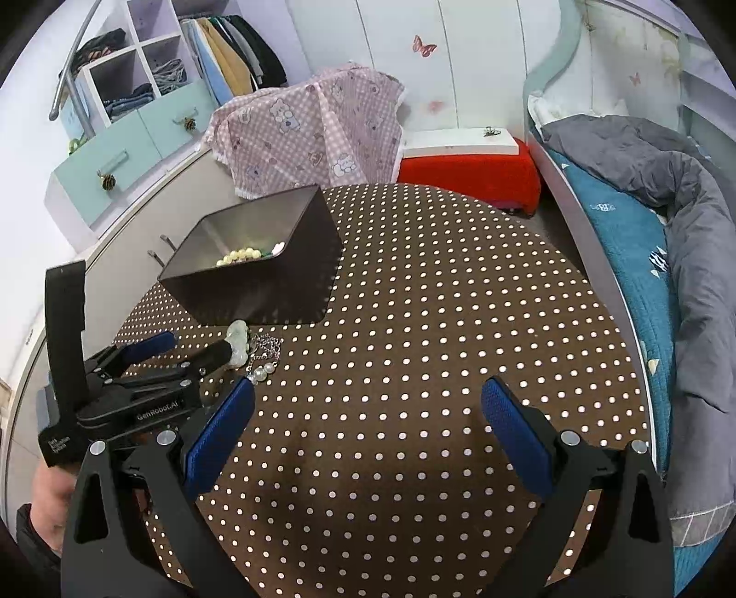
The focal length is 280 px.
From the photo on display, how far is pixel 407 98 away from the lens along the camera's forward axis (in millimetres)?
1216

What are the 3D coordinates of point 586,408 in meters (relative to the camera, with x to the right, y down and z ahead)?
(0.128, 0.063, 0.119)

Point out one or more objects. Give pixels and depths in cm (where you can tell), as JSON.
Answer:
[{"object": "pink checked cloth", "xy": [313, 134], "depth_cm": 79.6}, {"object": "grey duvet", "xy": [681, 193]}, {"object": "red stool", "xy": [469, 170], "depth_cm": 114.5}, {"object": "pendant", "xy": [238, 343], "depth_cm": 20.7}, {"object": "box", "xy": [258, 290], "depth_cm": 19.1}]

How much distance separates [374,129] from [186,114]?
784 mm

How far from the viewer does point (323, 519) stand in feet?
0.391

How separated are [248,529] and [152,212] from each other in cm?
89.1

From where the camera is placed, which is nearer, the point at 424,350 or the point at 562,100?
the point at 424,350

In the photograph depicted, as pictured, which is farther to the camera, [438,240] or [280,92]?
[280,92]

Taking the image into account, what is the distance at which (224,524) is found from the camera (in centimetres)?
12.1

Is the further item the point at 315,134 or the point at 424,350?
the point at 315,134

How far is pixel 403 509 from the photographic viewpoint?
116mm

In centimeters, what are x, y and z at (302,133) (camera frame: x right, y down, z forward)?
(-20.8, -54.6, 80.1)

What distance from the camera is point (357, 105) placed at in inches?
35.10

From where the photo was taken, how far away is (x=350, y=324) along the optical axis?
20.4 cm

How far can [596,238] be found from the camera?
57.4 cm

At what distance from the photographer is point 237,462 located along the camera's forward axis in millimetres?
151

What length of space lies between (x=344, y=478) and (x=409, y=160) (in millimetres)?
1311

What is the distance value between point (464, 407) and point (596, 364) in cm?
9.3
